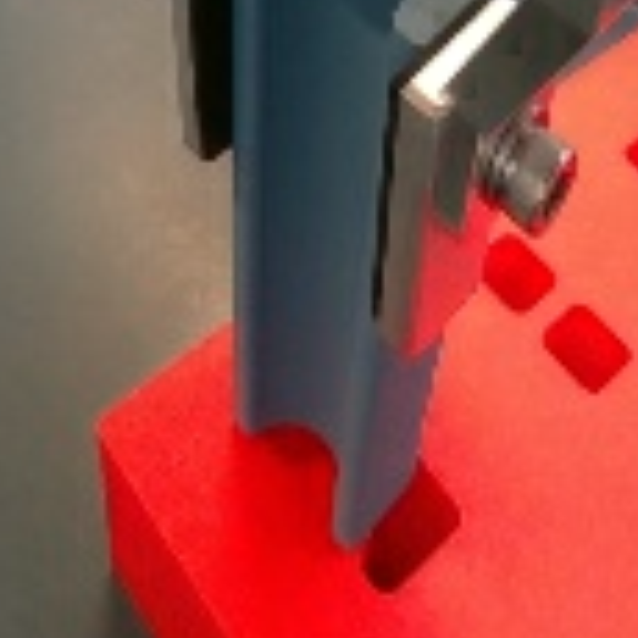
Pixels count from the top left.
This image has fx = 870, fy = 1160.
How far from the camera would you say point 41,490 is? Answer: around 24.6 centimetres
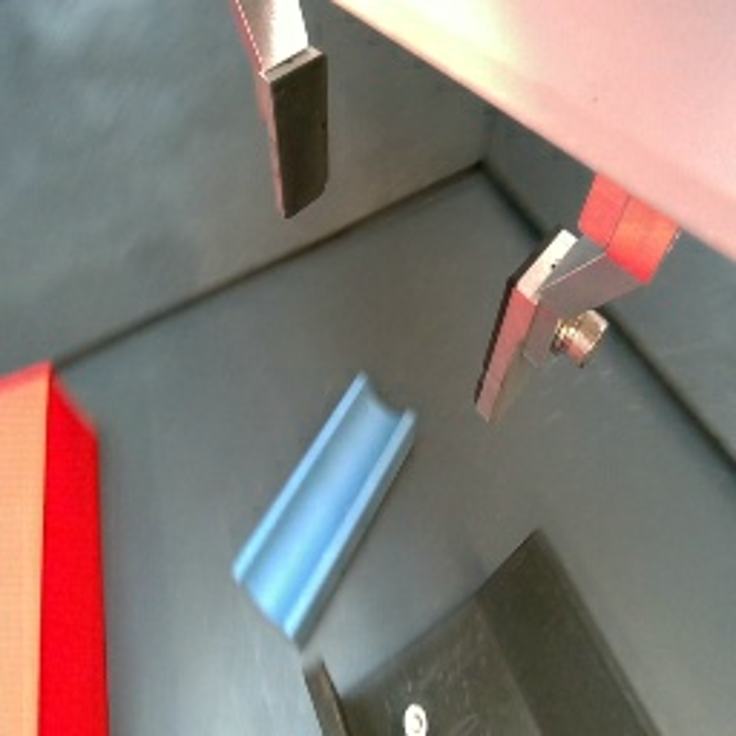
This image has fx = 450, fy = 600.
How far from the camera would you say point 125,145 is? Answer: around 27.9 centimetres
